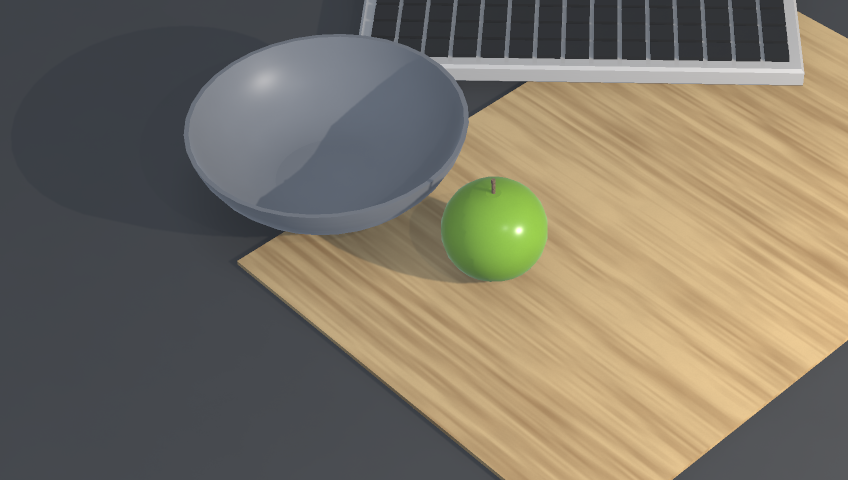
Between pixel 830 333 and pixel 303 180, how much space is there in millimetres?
344

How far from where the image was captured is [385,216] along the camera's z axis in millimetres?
1116

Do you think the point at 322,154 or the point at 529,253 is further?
the point at 322,154

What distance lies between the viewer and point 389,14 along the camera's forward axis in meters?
1.296

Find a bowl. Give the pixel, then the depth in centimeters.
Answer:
[326, 132], 122.5 centimeters

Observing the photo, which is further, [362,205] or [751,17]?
[751,17]

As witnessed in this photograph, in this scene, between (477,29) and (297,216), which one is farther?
(477,29)

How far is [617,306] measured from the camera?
3.629ft

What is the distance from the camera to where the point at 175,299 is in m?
1.130

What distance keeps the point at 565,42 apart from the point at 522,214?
219 millimetres

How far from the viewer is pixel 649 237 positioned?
1148 millimetres

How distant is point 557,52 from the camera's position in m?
1.257

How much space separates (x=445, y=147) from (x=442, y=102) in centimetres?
3.5

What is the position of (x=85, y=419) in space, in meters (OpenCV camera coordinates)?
(-0.193, 0.102, 1.063)

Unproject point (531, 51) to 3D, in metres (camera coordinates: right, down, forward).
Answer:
(0.072, -0.127, 1.259)

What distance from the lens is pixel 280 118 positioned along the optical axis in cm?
122.5

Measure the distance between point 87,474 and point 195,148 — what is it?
0.761ft

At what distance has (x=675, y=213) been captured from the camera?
1163 mm
